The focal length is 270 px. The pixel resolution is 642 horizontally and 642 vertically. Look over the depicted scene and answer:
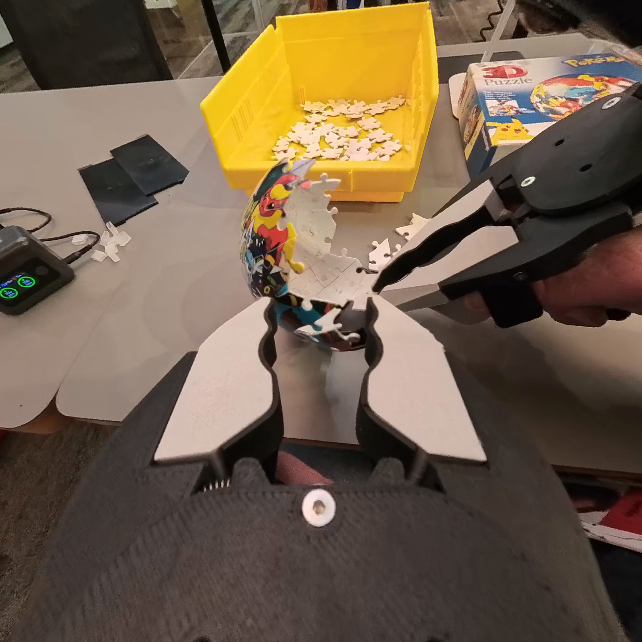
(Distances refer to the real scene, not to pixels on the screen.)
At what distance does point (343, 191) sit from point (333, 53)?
28.6 centimetres

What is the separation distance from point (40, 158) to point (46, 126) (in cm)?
14.2

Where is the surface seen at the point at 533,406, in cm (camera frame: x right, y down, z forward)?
(14.7, 5.9, 18.6)

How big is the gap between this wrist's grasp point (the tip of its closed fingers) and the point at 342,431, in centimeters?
10.1

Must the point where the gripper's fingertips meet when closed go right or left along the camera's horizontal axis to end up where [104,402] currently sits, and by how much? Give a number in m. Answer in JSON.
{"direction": "left", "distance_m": 0.176}

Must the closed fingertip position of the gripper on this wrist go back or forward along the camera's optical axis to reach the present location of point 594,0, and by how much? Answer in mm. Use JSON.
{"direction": "back", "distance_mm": 65}

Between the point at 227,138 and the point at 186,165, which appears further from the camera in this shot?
the point at 186,165

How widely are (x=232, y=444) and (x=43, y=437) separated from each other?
1.32m

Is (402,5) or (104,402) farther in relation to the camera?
(402,5)

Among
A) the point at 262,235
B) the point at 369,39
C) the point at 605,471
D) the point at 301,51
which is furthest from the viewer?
the point at 301,51

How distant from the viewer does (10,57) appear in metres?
3.31

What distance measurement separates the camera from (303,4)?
3.47 meters

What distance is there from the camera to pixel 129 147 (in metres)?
0.47

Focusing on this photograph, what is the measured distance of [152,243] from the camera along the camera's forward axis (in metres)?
0.33

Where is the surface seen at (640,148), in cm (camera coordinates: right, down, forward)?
(12.0, -6.5, 10.1)

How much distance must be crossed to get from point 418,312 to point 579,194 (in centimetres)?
13.4

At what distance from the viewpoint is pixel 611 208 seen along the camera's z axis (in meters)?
0.10

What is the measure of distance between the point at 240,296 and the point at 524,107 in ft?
1.21

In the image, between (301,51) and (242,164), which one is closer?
(242,164)

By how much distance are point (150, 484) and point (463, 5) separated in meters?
4.62

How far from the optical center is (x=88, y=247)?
32.4 cm

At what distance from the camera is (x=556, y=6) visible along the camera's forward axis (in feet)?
0.27

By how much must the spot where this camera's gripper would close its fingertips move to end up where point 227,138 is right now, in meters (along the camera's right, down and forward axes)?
(-0.100, -0.184, 0.145)

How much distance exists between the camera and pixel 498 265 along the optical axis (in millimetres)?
126

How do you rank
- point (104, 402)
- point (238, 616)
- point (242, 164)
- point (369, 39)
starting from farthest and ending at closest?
point (369, 39) > point (242, 164) > point (104, 402) > point (238, 616)

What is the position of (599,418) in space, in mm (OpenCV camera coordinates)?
(185, 64, 178)

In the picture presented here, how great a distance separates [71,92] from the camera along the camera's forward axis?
0.64 m
